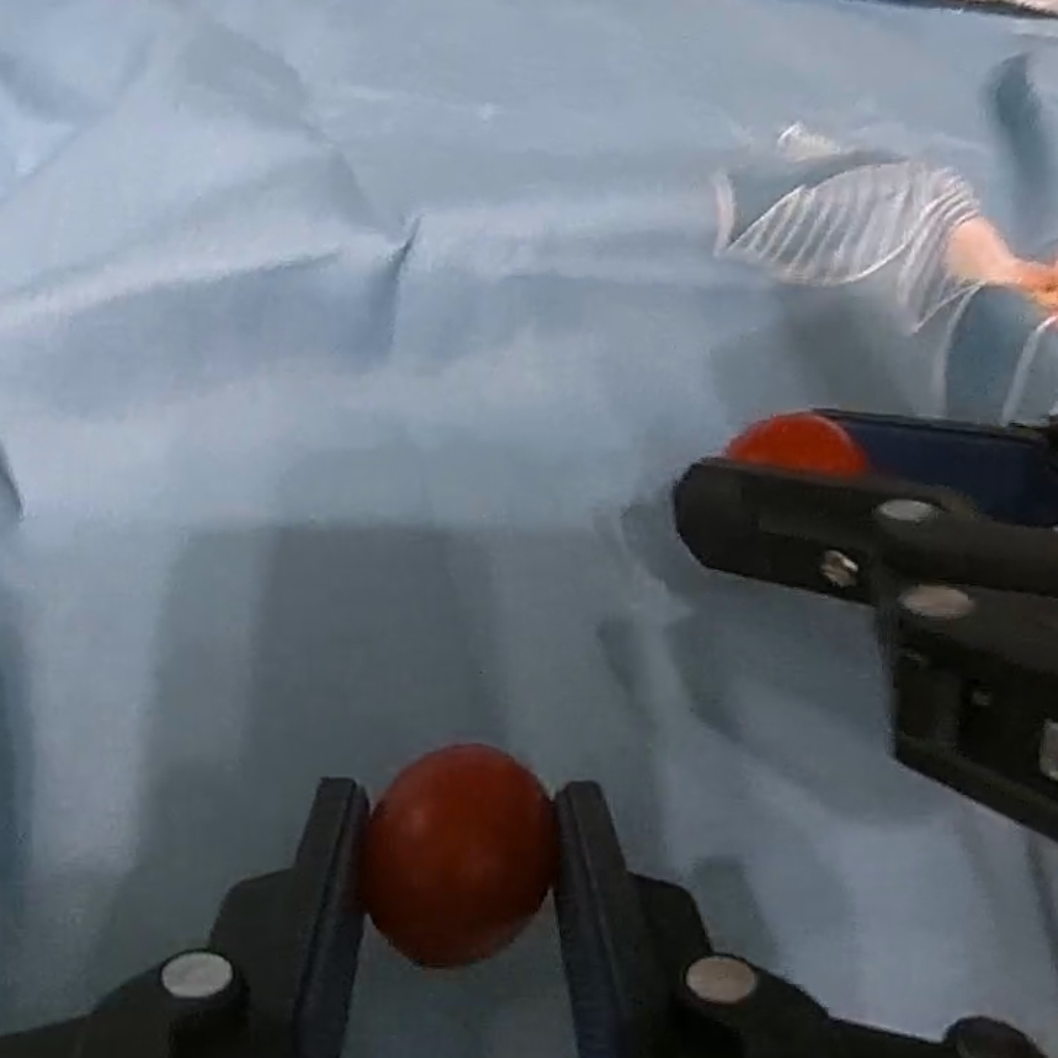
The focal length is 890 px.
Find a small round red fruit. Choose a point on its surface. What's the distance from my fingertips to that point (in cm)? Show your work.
Where the fingertips would meet: pixel (468, 816), depth: about 13.1 cm
Small round red fruit: pixel (459, 856), depth: about 10.4 cm
Ahead = object depth - fingertip depth = 10.4 - 13.1 = -2.7 cm
Right of the fingertips: about -0.1 cm
Down from the fingertips: about -0.2 cm
Distance = sqrt(ahead^2 + right^2 + down^2) = sqrt((-2.7)^2 + (-0.1)^2 + (-0.2)^2) = 2.7 cm
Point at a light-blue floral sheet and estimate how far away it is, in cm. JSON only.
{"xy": [321, 247], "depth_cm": 17.6}
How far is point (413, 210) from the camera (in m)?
0.184
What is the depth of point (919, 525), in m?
0.097
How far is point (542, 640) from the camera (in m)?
0.168
